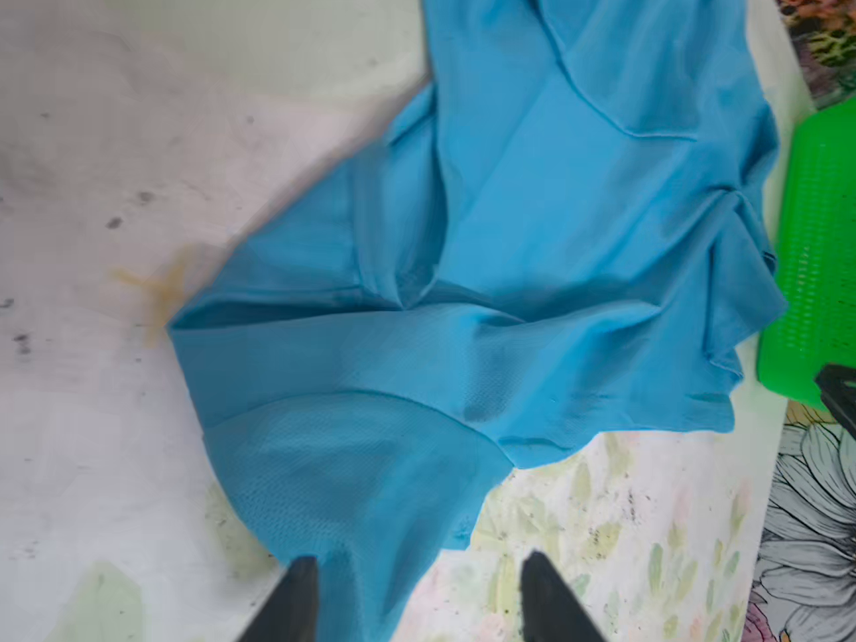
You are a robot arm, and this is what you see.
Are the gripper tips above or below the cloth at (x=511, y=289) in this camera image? In the camera image, the gripper tips are below the cloth at (x=511, y=289).
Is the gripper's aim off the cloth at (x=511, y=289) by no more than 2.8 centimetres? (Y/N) N
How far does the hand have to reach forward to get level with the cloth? Estimated 16.9 centimetres.
